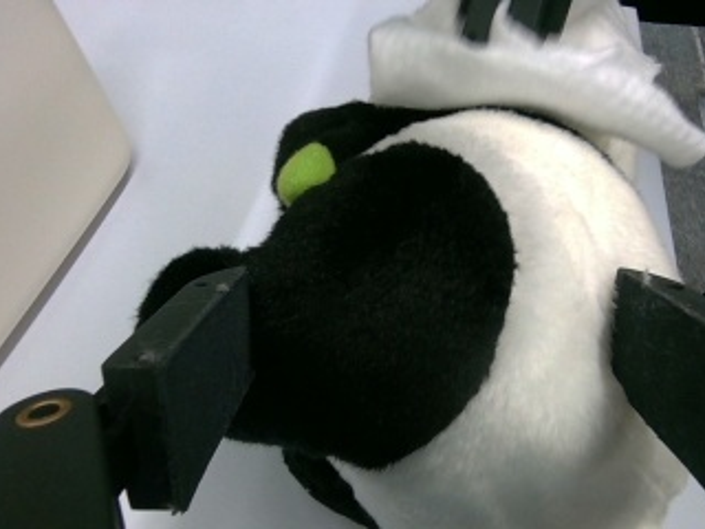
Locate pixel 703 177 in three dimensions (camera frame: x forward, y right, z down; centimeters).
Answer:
(108.6, 84.8, -21.0)

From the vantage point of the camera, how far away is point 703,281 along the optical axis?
94.3 cm

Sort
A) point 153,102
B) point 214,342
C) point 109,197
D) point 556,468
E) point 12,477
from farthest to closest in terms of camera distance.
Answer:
point 153,102
point 109,197
point 556,468
point 214,342
point 12,477

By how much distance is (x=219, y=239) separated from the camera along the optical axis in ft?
0.917

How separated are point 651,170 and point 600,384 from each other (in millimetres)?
242

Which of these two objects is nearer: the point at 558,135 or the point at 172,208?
the point at 558,135

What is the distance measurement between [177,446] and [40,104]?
0.752 ft

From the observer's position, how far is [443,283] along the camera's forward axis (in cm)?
10.2

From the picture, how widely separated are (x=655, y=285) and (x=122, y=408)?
8.9cm

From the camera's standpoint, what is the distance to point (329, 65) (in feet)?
1.164

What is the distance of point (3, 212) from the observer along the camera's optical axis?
228 millimetres

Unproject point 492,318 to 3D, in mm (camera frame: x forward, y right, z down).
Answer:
(101, 30, 12)

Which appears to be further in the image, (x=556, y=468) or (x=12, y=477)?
(x=556, y=468)

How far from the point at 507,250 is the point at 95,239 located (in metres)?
0.258

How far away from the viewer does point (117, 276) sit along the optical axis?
272mm

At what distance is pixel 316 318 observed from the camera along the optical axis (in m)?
0.106

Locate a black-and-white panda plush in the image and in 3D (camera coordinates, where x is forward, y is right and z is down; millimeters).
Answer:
(439, 298), at (101, 19, 7)

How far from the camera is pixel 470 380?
0.330 feet

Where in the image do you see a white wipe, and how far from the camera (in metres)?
(538, 73), 0.116 metres
